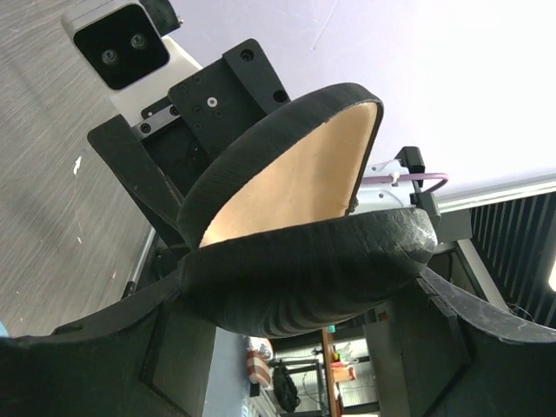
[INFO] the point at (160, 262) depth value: 575 millimeters
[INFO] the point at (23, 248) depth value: 362 millimeters
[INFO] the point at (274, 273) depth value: 89 millimeters
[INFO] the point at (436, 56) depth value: 675 millimeters
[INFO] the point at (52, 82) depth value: 449 millimeters
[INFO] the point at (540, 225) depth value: 2819 millimeters
